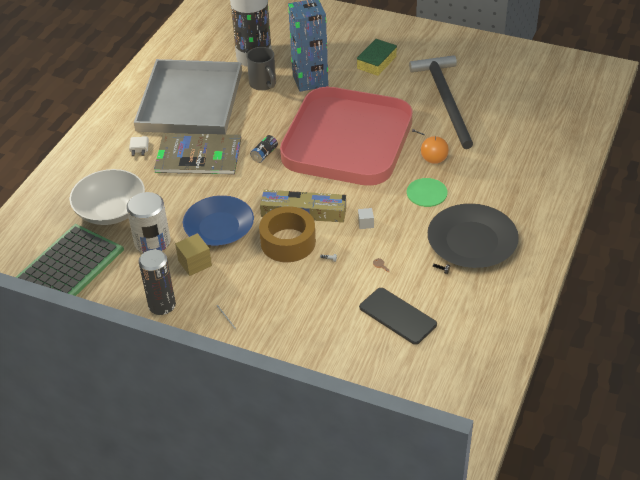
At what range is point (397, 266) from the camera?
6.995 ft

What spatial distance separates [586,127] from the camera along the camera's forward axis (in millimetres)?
2412

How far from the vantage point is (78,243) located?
2.182 m

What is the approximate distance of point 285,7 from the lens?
278.8cm

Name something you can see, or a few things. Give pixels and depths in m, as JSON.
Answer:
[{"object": "can", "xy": [157, 282], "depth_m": 1.992}, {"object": "plate", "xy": [218, 219], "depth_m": 2.237}]

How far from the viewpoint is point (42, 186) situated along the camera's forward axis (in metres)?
2.332

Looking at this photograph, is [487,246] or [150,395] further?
[487,246]

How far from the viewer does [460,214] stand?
2214 millimetres

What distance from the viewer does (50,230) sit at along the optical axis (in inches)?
88.01

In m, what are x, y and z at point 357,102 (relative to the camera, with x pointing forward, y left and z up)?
(2.497, -0.087, 0.319)

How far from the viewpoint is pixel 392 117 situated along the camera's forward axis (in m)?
2.454

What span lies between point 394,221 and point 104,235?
600mm

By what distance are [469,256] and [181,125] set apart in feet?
2.409

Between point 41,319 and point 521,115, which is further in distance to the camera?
point 521,115

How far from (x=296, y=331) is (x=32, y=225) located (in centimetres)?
63.4

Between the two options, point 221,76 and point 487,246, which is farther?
point 221,76

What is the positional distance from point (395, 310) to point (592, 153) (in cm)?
63.6

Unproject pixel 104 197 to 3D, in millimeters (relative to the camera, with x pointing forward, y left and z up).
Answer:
(2295, 460, 91)
